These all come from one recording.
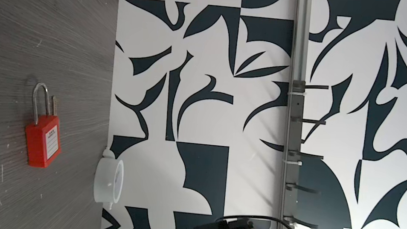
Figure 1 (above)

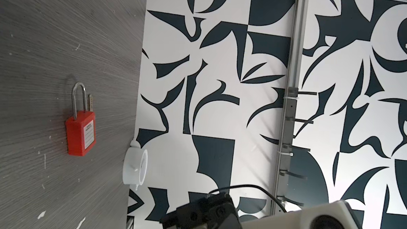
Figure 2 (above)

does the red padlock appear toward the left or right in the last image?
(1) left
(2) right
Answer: (1) left
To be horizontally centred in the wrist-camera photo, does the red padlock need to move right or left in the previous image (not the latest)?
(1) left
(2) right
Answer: (2) right
